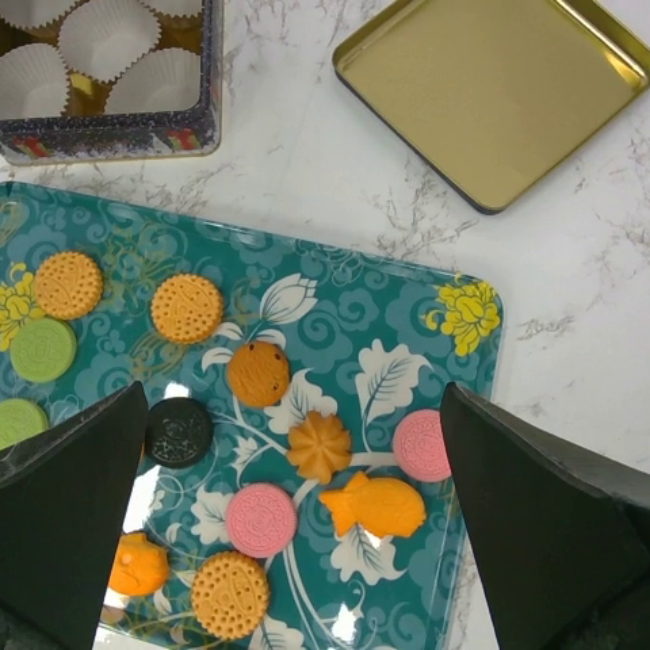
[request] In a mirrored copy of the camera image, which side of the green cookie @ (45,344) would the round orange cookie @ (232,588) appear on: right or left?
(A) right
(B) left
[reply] (B) left
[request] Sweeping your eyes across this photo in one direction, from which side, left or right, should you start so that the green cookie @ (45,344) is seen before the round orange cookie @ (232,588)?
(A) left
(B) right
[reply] (A) left
